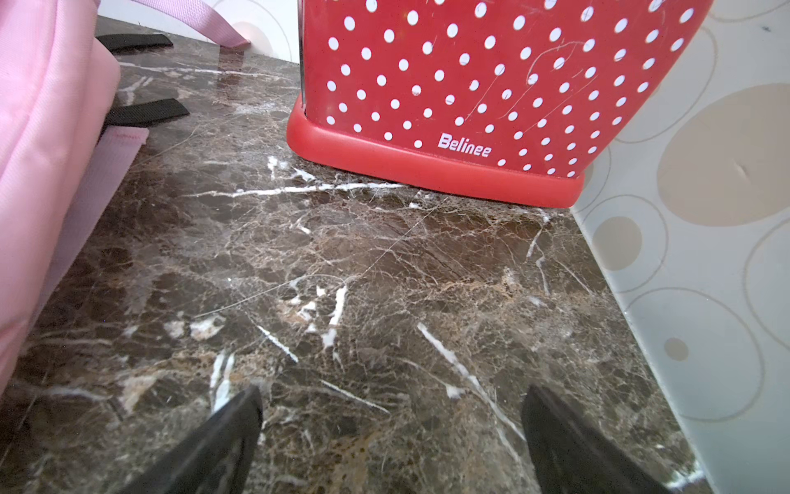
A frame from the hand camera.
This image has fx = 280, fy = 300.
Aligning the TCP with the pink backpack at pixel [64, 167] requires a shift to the left.
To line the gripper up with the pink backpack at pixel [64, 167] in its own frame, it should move 152 mm to the left and 61 mm up.
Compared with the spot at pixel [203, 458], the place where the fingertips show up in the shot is higher.
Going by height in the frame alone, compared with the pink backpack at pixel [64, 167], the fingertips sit lower.
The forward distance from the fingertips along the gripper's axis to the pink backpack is 64 mm.
